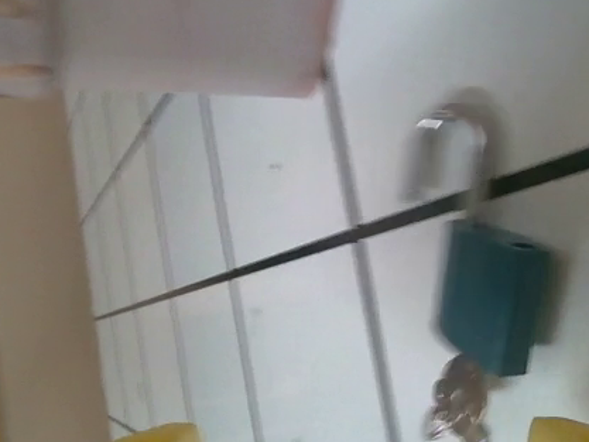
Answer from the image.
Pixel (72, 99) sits 23.2 inches from the camera.
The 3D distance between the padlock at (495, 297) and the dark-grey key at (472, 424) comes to 1.4 inches.
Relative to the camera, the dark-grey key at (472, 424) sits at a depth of 4.7 inches.
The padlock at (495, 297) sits 4.0 inches from the camera.
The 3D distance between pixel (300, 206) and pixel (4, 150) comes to 23.1 inches.
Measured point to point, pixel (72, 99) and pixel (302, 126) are 18.8 inches apart.
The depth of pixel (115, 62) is 5.3 inches.
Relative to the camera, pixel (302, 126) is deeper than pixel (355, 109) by 1.0 inches.
